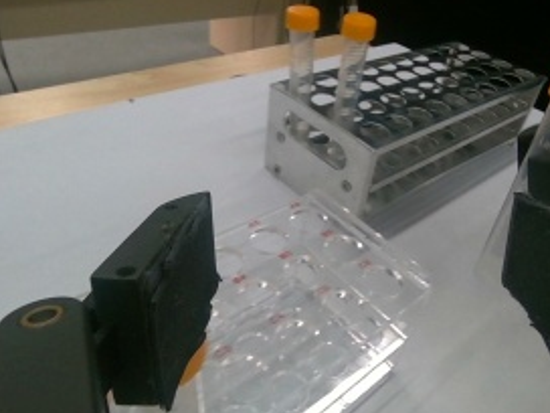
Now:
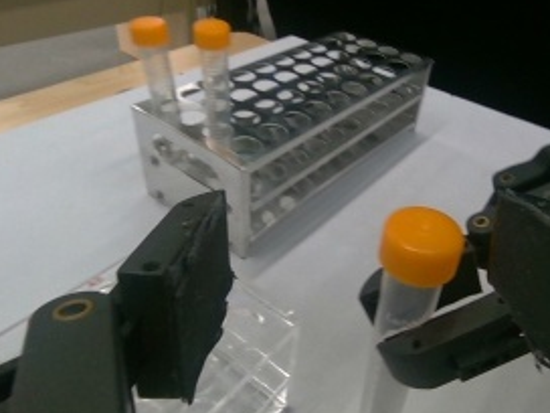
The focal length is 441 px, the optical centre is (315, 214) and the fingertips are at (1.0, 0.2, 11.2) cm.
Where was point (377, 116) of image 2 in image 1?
[485, 124]
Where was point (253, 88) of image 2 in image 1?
[377, 82]
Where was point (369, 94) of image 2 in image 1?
[484, 101]
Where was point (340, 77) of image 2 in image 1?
[457, 83]
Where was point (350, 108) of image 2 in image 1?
[469, 111]
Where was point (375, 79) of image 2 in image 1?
[489, 89]
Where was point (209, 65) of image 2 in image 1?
[349, 54]
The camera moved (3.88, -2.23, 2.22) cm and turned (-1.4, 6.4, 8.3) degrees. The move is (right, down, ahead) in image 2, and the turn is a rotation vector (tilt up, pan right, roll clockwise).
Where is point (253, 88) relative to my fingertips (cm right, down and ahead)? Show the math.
Match in image 1: (377, 82)
Lens distortion: small
Without the rotation = (377, 82) rotated by (1.4, -6.4, -8.3) degrees = (307, 67)
Parallax in x = 307 - 253 = 54 px
Pixels from centre = 307 - 315 = -8 px
Depth = (focal length · move right - pixels from centre · move ahead) / parallax = (441 · 3.88 - (-8) · 2.22) / 54 = (1711.08 - (-17.76)) / 54 = 1728.84 / 54 = 32.0 cm
Right of the camera = (x - centre x) · depth / focal length = (253 - 315) · 32.0 / 441 = -4.5 cm
Down from the camera = (y - centre y) · depth / focal length = (88 - 214) · 32.0 / 441 = -9.1 cm
From the fingertips = (right, down, depth) - fingertips = (-4.5, -9.1, 32.0) - (1.0, 0.2, 11.2) = (-5.5, -9.3, 20.8) cm
Between the fingers? no
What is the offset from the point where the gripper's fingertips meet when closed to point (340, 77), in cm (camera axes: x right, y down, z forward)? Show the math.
Match in image 1: (457, 83)
Lens distortion: small
Without the rotation = (457, 83) rotated by (1.4, -6.4, -8.3) degrees = (385, 60)
Parallax in x = 385 - 340 = 45 px
Pixels from centre = 385 - 315 = 70 px
Depth = (focal length · move right - pixels from centre · move ahead) / parallax = (441 · 3.88 - 70 · 2.22) / 45 = (1711.08 - 155.4) / 45 = 1555.68 / 45 = 34.6 cm
Right of the camera = (x - centre x) · depth / focal length = (340 - 315) · 34.6 / 441 = 2.0 cm
Down from the camera = (y - centre y) · depth / focal length = (77 - 214) · 34.6 / 441 = -10.7 cm
From the fingertips = (right, down, depth) - fingertips = (2.0, -10.7, 34.6) - (1.0, 0.2, 11.2) = (1.0, -10.9, 23.4) cm
Between the fingers? no
